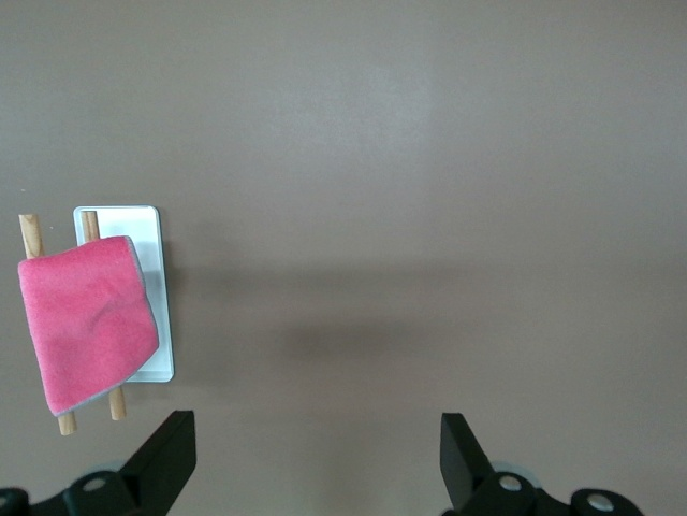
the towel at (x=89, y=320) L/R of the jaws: left
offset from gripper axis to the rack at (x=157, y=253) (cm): 23.5 left, 4.2 up
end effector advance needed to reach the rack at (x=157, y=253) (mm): 375
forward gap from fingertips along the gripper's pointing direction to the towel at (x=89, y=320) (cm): 26.9
